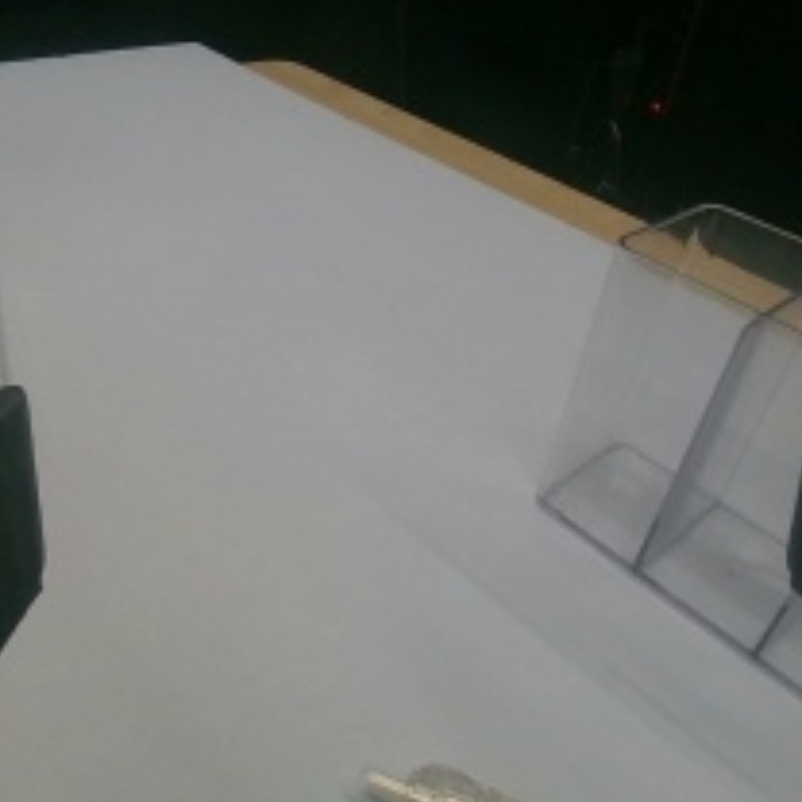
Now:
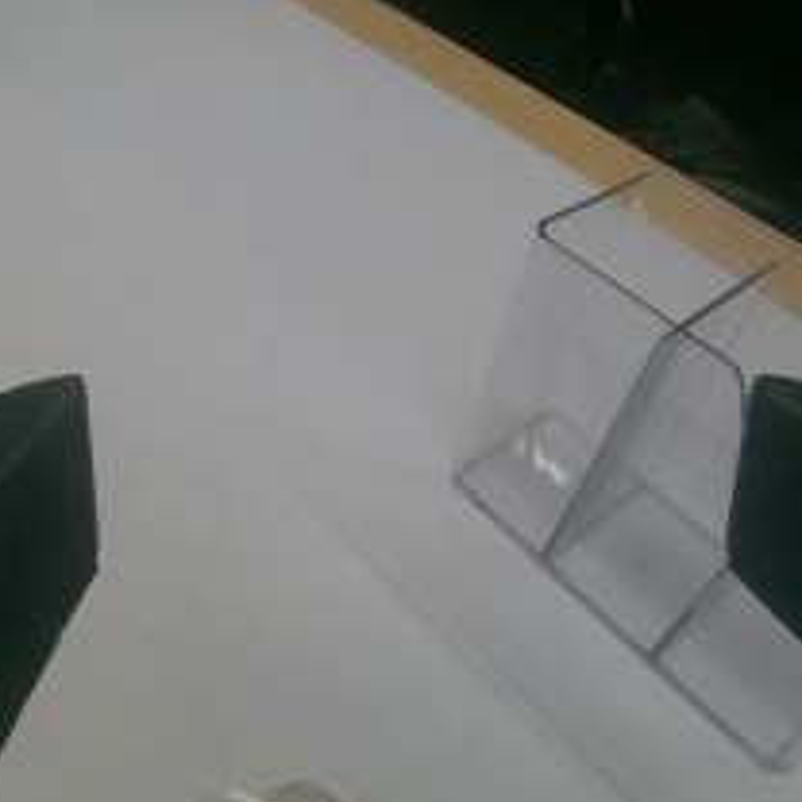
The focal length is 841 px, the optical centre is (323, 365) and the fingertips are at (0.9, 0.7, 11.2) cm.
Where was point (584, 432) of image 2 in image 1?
[656, 459]
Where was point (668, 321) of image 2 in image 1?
[753, 310]
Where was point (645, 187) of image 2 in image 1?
[705, 218]
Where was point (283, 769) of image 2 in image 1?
[420, 753]
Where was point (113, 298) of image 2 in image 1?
[196, 352]
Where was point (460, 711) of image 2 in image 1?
[578, 704]
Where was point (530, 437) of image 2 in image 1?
[605, 464]
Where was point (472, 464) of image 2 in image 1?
[554, 488]
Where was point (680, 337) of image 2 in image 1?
[764, 325]
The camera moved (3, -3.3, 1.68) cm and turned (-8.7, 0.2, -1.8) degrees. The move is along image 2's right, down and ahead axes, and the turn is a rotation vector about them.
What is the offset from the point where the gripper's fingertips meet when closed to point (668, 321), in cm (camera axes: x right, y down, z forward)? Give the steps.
In image 1: (753, 310)
Lens distortion: small
With the camera's turn undone = (753, 310) rotated by (8.7, -0.2, 1.8) degrees = (762, 194)
Disparity in y = 194 − 321 = -127 px
Pixels from centre = 194 − 365 = -171 px
Depth = (focal length × move down − pixels from centre × move ahead) ÷ disparity = (841 × (-3.3) − (-171) × 1.68) ÷ (-127) = (-2775.3 − (-287.28)) ÷ (-127) = -2488.02 ÷ (-127) = 19.6 cm
Right of the camera = (x − centre x) × depth ÷ focal length = (668 − 323) × 19.6 ÷ 841 = 8.0 cm
Down from the camera = (y − centre y) × depth ÷ focal length = (321 − 365) × 19.6 ÷ 841 = -1.0 cm
Offset = (right, down, depth) − fingertips = (8.0, -1.0, 19.6) − (0.9, 0.7, 11.2) = (7.1, -1.7, 8.4) cm
Would the fingertips close on that exact spot? no
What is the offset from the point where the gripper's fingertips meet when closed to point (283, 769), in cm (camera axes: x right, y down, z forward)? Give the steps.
In image 1: (420, 753)
Lens distortion: small
With the camera's turn undone = (420, 753) rotated by (8.7, -0.2, 1.8) degrees = (402, 610)
Disparity in y = 610 − 769 = -159 px
Pixels from centre = 610 − 365 = 245 px
Depth = (focal length × move down − pixels from centre × move ahead) ÷ disparity = (841 × (-3.3) − 245 × 1.68) ÷ (-159) = (-2775.3 − 411.6) ÷ (-159) = -3186.9 ÷ (-159) = 20.0 cm
Right of the camera = (x − centre x) × depth ÷ focal length = (283 − 323) × 20.0 ÷ 841 = -1.0 cm
Down from the camera = (y − centre y) × depth ÷ focal length = (769 − 365) × 20.0 ÷ 841 = 9.6 cm
Offset = (right, down, depth) − fingertips = (-1.0, 9.6, 20.0) − (0.9, 0.7, 11.2) = (-1.9, 8.9, 8.8) cm
Would the fingertips close on that exact spot? no
